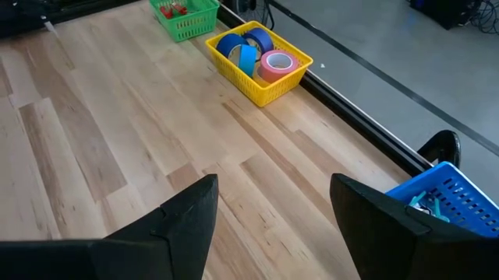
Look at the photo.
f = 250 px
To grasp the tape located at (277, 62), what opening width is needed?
approx. 61 millimeters

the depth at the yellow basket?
approx. 382 millimeters

